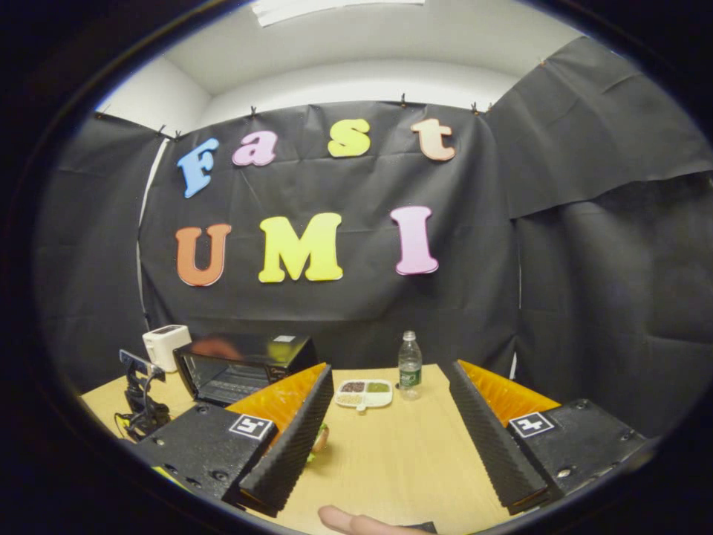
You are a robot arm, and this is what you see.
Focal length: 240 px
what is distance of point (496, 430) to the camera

57 millimetres.

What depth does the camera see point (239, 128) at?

904 millimetres.

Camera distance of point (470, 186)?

826 millimetres.

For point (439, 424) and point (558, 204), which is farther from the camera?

Point (558, 204).

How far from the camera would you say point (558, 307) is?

541 millimetres.

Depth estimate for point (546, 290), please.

614 millimetres.

